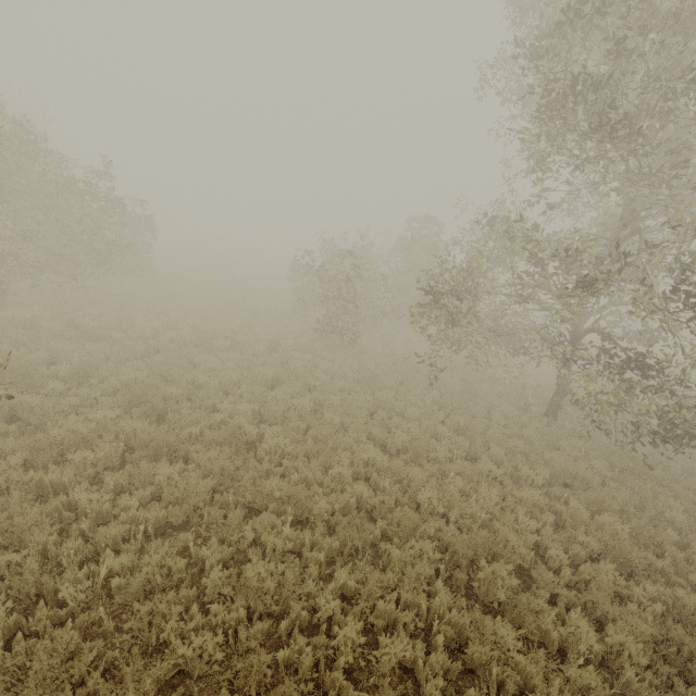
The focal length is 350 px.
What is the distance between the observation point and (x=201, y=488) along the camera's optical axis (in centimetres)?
609

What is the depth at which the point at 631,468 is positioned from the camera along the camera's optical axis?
34.1 ft

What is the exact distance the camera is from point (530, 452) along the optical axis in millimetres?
10188

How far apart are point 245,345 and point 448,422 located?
8658mm

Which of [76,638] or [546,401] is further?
[546,401]

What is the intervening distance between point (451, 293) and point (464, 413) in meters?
4.15

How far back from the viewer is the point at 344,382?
12.1 metres

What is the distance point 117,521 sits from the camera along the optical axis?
17.5 feet

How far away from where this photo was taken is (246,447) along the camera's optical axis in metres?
8.20

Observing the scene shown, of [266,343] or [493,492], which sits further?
[266,343]

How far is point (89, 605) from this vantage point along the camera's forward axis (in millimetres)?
4426

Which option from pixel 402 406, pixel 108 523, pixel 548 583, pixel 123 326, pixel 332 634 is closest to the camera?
pixel 332 634

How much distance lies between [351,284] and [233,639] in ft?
42.1

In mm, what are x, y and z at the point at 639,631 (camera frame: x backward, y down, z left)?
(-5066, 4124, -4251)

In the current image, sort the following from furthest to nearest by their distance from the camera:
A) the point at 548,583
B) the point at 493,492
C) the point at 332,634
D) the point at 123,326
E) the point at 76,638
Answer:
the point at 123,326 → the point at 493,492 → the point at 548,583 → the point at 332,634 → the point at 76,638

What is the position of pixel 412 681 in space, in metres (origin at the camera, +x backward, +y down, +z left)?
(-4.34, 4.16, -0.81)

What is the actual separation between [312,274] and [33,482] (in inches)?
639

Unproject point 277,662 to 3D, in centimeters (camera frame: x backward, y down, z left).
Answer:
(-424, 384, 86)

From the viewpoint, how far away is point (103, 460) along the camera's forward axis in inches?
259

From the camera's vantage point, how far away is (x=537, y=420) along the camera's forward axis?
12.2m

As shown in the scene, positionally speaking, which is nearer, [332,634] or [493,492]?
[332,634]

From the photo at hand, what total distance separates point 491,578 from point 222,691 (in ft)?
13.2

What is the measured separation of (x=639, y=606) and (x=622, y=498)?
118 inches
